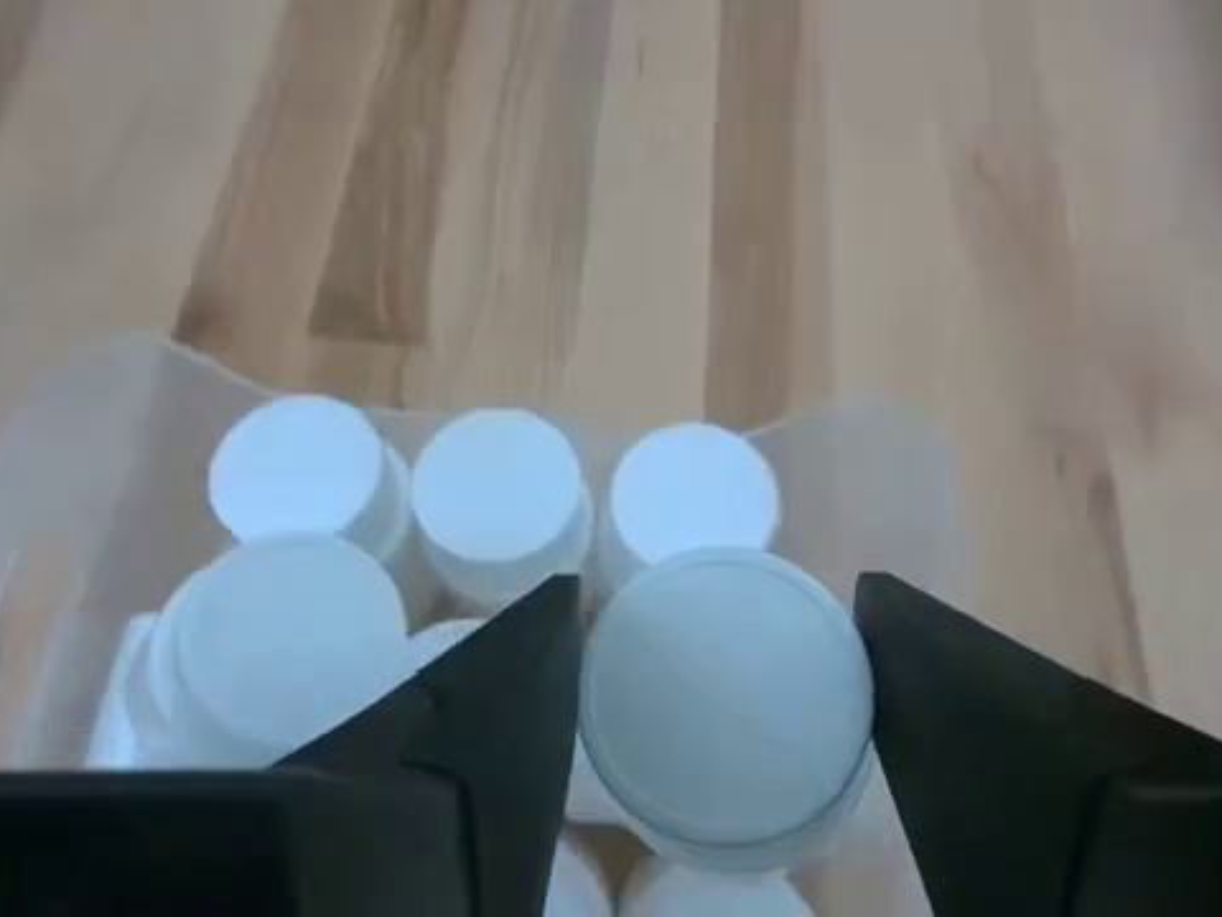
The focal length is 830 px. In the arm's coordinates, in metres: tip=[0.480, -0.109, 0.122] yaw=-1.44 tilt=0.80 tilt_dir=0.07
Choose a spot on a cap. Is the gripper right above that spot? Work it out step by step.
Cap: at (726, 671)
Spot straight below the gripper: (720, 605)
Offset right in the image ≈ 0.000 m
Offset up in the image ≈ -0.010 m
Image right, in the arm's axes = (cos(yaw), sin(yaw)) = (cos(-1.44), sin(-1.44)) = (0.130, -0.991)
Image up, in the arm's axes = (-sin(yaw), cos(yaw)) = (0.991, 0.130)
Move = offset right * image right + offset up * image up = 0.000 * (0.130, -0.991) + (-0.010) * (0.991, 0.130) = (-0.010, -0.001) m
Target = tip + move = (0.480, -0.109) + (-0.010, -0.001) = (0.470, -0.110) m
Distance to move = sqrt((-0.010)^2 + (-0.001)^2) = 0.010 m
Lined up (within 0.02 m)? 0.010 < 0.02, so yes
